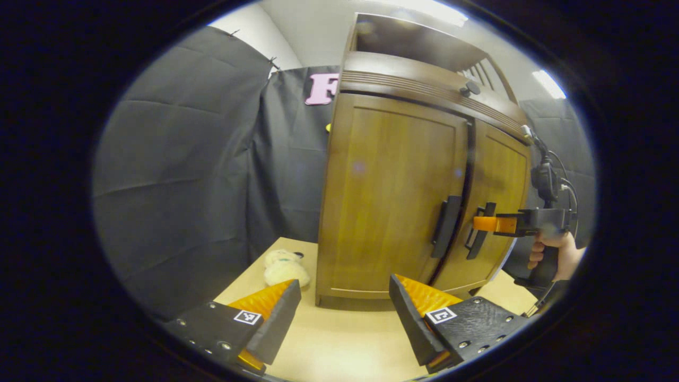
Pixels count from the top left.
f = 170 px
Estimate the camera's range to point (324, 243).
30 centimeters
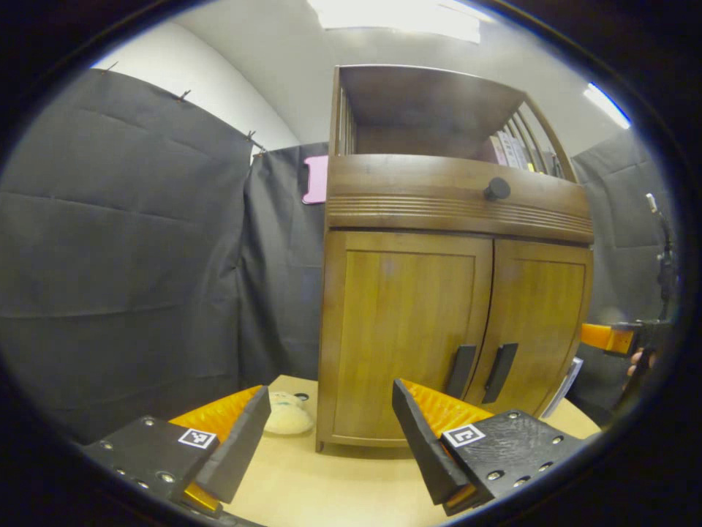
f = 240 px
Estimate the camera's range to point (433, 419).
9 centimeters
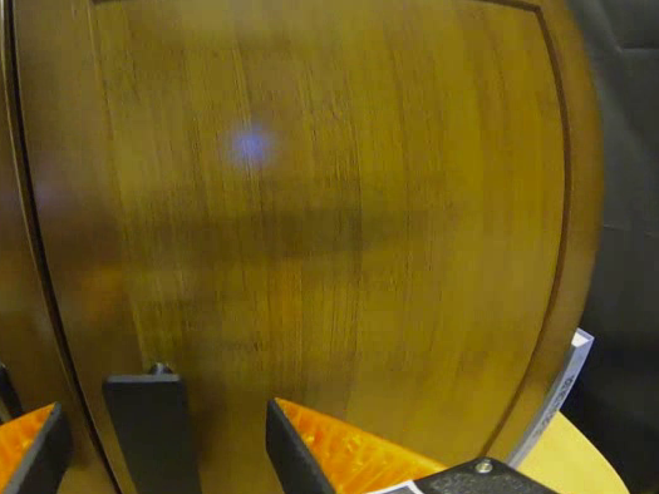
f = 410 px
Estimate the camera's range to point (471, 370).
22 centimeters
